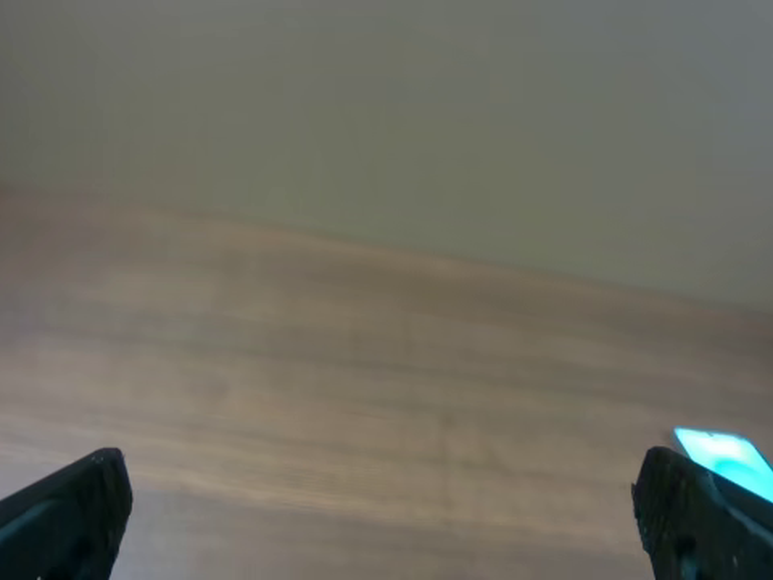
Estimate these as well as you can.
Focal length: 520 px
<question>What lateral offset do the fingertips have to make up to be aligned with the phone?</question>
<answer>Right 26.6 cm</answer>
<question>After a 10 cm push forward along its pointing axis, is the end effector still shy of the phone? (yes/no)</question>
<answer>Yes</answer>
